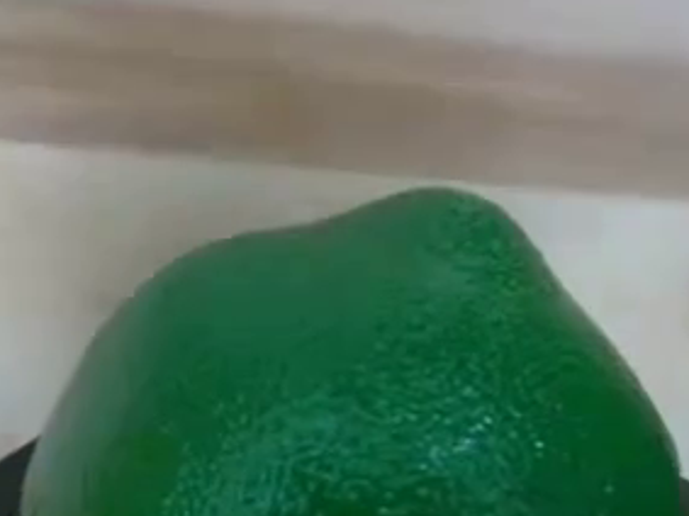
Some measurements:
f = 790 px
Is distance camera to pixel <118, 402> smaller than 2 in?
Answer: No.
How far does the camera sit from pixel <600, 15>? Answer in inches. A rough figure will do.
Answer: 5 in.
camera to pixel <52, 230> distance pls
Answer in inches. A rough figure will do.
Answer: 4 in.
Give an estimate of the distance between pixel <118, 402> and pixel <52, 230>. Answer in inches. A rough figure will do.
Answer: 2 in.
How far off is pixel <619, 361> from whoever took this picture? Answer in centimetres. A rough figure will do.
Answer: 8 cm.
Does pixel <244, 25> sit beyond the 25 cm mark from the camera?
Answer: No.
